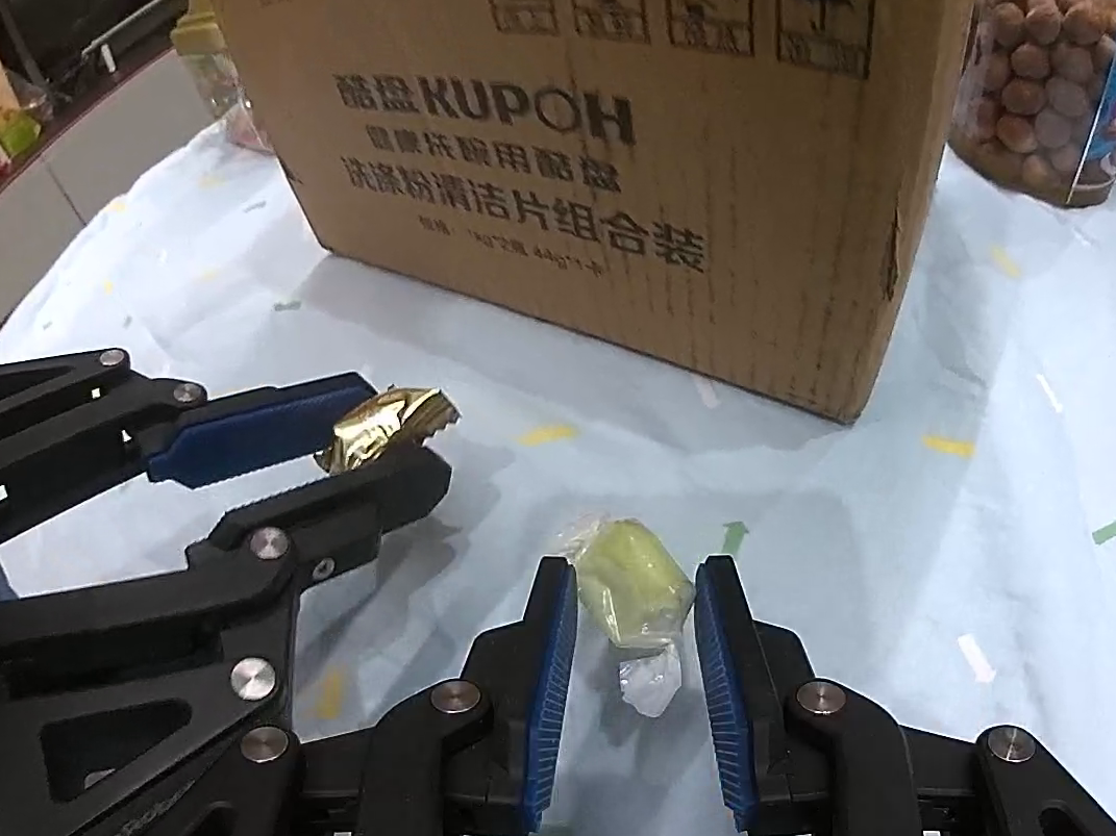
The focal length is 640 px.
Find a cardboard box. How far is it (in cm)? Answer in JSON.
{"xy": [634, 87], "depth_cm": 12.3}
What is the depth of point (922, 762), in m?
0.068
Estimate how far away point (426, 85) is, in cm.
14.9
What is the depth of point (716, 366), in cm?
19.0
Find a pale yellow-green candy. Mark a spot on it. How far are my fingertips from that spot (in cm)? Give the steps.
Where the fingertips would meet: at (640, 580), depth ≈ 12.9 cm
Pale yellow-green candy: at (634, 586), depth ≈ 11.9 cm
Forward = object depth - fingertip depth = 11.9 - 12.9 = -1.0 cm
Right of the fingertips ≈ -0.1 cm
Down from the fingertips ≈ -0.2 cm
Distance = √(forward² + right² + down²) = √((-1.0)² + (-0.1)² + (-0.2)²) = 1.0 cm
